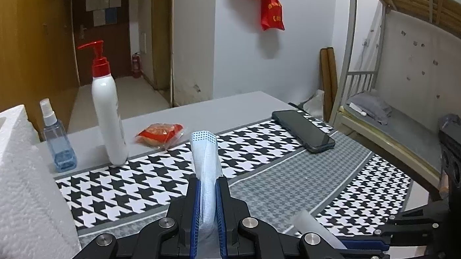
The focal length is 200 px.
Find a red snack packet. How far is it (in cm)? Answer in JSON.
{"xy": [160, 133], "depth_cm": 36.5}
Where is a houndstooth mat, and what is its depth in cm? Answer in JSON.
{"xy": [288, 184], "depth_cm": 28.7}
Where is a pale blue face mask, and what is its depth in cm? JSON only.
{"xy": [205, 161], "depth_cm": 13.8}
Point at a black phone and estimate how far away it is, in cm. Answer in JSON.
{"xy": [302, 130], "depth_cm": 40.6}
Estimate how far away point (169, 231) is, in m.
0.08
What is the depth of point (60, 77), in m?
1.81
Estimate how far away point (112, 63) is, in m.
3.32
